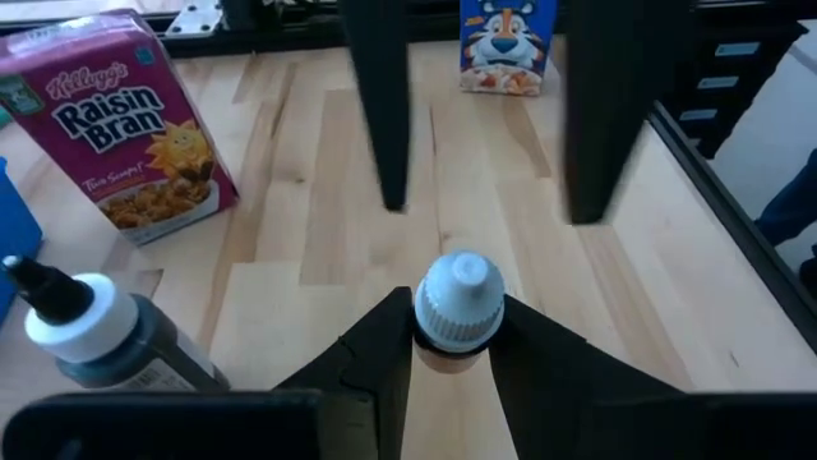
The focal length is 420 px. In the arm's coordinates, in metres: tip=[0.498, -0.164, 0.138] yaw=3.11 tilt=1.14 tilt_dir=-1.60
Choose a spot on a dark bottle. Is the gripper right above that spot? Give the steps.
Dark bottle: pixel (95, 339)
Spot straight below the gripper: (434, 451)
Offset right in the picture ≈ -0.112 m
Offset up in the picture ≈ 0.005 m
Picture right, in the arm's axes = (cos(yaw), sin(yaw)) = (cos(3.11), sin(3.11)) = (-1.000, 0.032)
Picture up, in the arm's axes = (-sin(yaw), cos(yaw)) = (-0.032, -1.000)
Move = offset right × picture right + offset up × picture up = -0.112 × (-1.000, 0.032) + 0.005 × (-0.032, -1.000) = (0.112, -0.009) m
Goal = tip + move = (0.498, -0.164) + (0.112, -0.009) = (0.610, -0.173) m
Length of the move = √(0.112² + (-0.009)²) = 0.112 m
Lined up (within 0.02 m)? 0.112 ≥ 0.02, so no
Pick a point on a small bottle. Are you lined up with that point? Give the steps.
Small bottle: pixel (461, 294)
Spot straight below the gripper: (434, 451)
Offset right in the picture ≈ 0.000 m
Offset up in the picture ≈ -0.017 m, after correcting for the viewing angle (in raw pixels, the point is above the landing spot)
Picture right, in the arm's axes = (cos(yaw), sin(yaw)) = (cos(3.11), sin(3.11)) = (-1.000, 0.032)
Picture up, in the arm's axes = (-sin(yaw), cos(yaw)) = (-0.032, -1.000)
Move = offset right × picture right + offset up × picture up = 0.000 × (-1.000, 0.032) + (-0.017) × (-0.032, -1.000) = (0.001, 0.017) m
Goal = tip + move = (0.498, -0.164) + (0.001, 0.017) = (0.499, -0.147) m
Length of the move = √(0.001² + 0.017²) = 0.017 m
Lined up (within 0.02 m)? 0.017 < 0.02, so yes
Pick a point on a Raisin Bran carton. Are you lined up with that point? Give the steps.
Raisin Bran carton: pixel (128, 128)
Spot straight below the gripper: (434, 451)
Offset right in the picture ≈ -0.165 m
Offset up in the picture ≈ 0.135 m
Picture right, in the arm's axes = (cos(yaw), sin(yaw)) = (cos(3.11), sin(3.11)) = (-1.000, 0.032)
Picture up, in the arm's axes = (-sin(yaw), cos(yaw)) = (-0.032, -1.000)
Move = offset right × picture right + offset up × picture up = -0.165 × (-1.000, 0.032) + 0.135 × (-0.032, -1.000) = (0.161, -0.140) m
Goal = tip + move = (0.498, -0.164) + (0.161, -0.140) = (0.659, -0.304) m
Length of the move = √(0.161² + (-0.140)²) = 0.213 m
Lined up (within 0.02 m)? 0.213 ≥ 0.02, so no
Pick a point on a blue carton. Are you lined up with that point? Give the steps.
Blue carton: pixel (507, 46)
Spot straight below the gripper: (434, 451)
Offset right in the picture ≈ 0.068 m
Offset up in the picture ≈ 0.281 m
Picture right, in the arm's axes = (cos(yaw), sin(yaw)) = (cos(3.11), sin(3.11)) = (-1.000, 0.032)
Picture up, in the arm's axes = (-sin(yaw), cos(yaw)) = (-0.032, -1.000)
Move = offset right × picture right + offset up × picture up = 0.068 × (-1.000, 0.032) + 0.281 × (-0.032, -1.000) = (-0.077, -0.279) m
Goal = tip + move = (0.498, -0.164) + (-0.077, -0.279) = (0.421, -0.443) m
Length of the move = √((-0.077)² + (-0.279)²) = 0.289 m
Lined up (within 0.02 m)? 0.289 ≥ 0.02, so no
